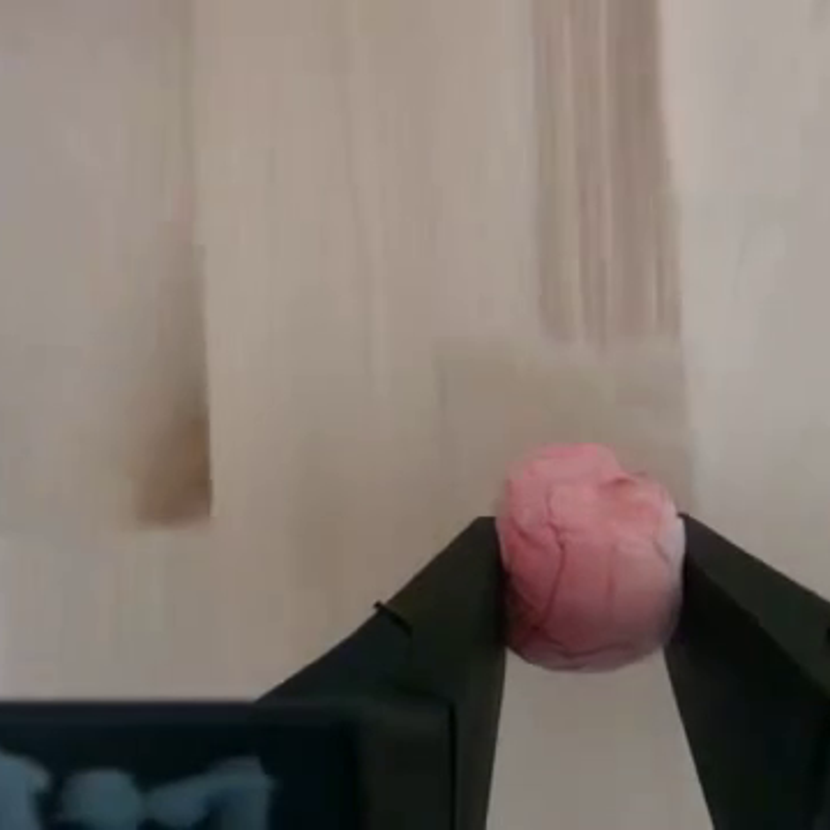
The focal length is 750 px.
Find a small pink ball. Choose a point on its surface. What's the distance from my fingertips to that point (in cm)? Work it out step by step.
Where the fingertips would meet: at (579, 546), depth ≈ 10.9 cm
Small pink ball: at (589, 526), depth ≈ 8.6 cm
Ahead = object depth - fingertip depth = 8.6 - 10.9 = -2.3 cm
Right of the fingertips ≈ -0.1 cm
Down from the fingertips ≈ -0.6 cm
Straight-line distance = sqrt(ahead^2 + right^2 + down^2) = sqrt((-2.3)^2 + (-0.1)^2 + (-0.6)^2) = 2.4 cm
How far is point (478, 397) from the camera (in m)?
0.139
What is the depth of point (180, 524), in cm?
14.1
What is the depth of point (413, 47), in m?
0.143
